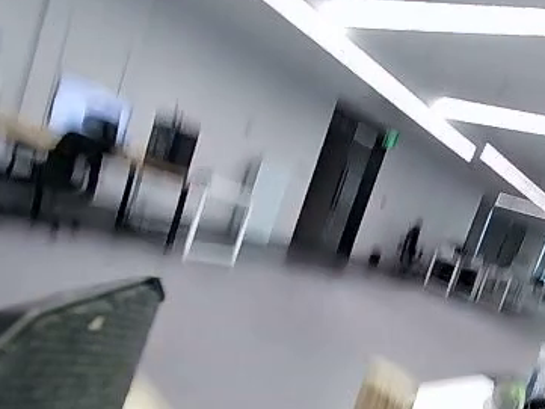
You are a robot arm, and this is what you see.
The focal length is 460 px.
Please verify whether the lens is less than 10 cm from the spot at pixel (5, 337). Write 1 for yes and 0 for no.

1

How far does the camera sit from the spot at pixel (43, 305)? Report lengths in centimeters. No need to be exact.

6 cm

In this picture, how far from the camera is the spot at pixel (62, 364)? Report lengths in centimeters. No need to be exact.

6 cm

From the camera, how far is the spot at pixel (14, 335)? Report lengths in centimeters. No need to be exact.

6 cm

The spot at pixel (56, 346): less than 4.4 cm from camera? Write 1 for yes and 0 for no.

0

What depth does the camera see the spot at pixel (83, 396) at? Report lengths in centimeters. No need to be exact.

7 cm

